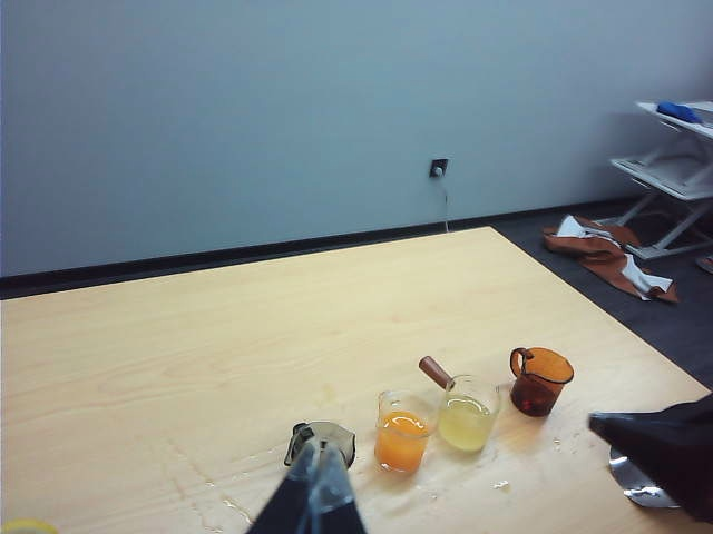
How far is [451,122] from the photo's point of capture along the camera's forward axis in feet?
7.401

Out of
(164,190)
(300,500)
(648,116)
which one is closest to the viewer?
(300,500)

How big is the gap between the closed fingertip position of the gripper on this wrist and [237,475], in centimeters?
43.5

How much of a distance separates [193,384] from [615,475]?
47.1 centimetres

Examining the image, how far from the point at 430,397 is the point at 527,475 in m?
0.132

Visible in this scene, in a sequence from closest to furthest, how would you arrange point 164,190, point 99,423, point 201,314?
point 99,423
point 201,314
point 164,190

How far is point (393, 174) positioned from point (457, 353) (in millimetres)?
1693

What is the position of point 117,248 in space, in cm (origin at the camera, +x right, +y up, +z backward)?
(-92.3, 7.3, -188.7)

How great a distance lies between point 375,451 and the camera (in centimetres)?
52.4

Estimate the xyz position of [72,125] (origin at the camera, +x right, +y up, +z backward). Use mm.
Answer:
(-910, 445, -1579)

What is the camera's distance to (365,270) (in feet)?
2.665

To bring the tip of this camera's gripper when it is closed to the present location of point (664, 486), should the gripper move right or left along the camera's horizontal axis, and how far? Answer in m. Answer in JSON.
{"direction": "right", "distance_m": 0.209}

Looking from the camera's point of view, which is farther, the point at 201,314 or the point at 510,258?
the point at 510,258

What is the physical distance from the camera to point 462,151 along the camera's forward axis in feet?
7.832

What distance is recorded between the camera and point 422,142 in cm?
225.1

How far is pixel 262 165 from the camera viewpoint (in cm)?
195.3

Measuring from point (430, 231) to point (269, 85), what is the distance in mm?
1147

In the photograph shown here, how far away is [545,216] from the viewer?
2985 millimetres

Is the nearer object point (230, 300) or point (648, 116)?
point (230, 300)

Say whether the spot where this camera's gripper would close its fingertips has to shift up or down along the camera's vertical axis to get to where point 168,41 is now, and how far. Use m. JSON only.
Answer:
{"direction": "up", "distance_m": 0.734}

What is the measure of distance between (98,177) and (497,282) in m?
1.448

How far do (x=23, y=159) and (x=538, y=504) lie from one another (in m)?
1.725

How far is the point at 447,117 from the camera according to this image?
2225mm

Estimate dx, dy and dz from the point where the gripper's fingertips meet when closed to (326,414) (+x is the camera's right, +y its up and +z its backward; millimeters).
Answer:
(-34, -124, -465)

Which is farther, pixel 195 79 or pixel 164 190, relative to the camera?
pixel 164 190

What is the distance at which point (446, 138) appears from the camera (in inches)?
90.41

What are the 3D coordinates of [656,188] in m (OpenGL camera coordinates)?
(1.477, 0.405, -2.584)
